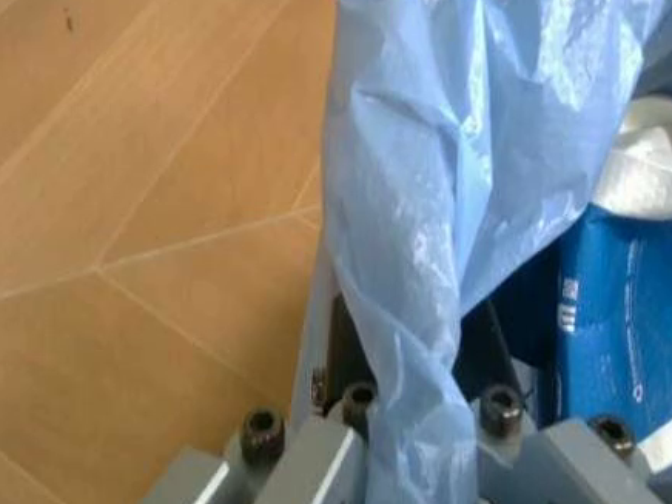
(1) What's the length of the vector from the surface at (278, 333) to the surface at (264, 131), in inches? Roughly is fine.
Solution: 8 inches
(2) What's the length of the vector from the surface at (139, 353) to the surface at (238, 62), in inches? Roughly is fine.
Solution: 12 inches
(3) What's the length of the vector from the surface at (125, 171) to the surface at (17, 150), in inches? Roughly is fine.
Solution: 5 inches
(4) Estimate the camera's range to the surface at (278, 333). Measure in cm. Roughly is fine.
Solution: 49 centimetres
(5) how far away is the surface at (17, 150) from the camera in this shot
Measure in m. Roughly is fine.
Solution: 0.57 metres
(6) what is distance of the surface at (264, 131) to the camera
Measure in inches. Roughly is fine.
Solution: 23 inches
